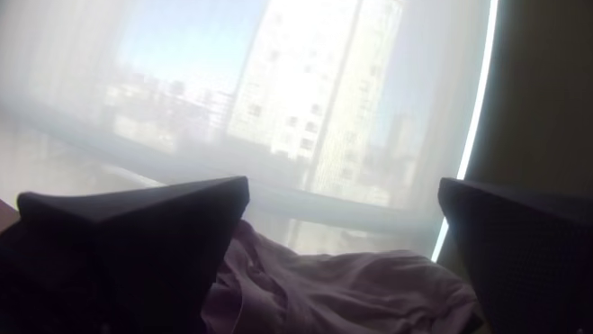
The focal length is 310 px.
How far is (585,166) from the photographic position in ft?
2.85

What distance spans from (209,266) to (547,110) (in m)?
1.13

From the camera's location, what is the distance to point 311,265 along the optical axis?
14.01 inches

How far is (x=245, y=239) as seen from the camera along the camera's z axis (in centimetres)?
37.2

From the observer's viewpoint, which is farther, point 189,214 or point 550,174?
point 550,174

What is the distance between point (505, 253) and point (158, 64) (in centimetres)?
68.2

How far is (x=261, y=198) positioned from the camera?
683 mm

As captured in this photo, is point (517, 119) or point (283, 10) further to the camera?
point (517, 119)

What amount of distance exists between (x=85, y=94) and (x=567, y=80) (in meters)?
1.51

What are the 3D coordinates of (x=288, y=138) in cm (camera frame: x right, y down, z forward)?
(-1.7, -6.2, 66.5)

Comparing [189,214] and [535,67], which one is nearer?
[189,214]

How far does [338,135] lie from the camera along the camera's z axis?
67.8 centimetres

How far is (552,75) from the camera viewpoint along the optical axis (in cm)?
76.6

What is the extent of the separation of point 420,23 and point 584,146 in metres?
0.93

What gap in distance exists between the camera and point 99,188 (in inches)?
24.46

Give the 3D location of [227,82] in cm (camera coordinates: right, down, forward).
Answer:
(-15.0, -17.2, 62.5)

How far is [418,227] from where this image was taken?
2.484ft

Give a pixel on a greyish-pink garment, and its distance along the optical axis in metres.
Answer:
(354, 296), 0.310 metres
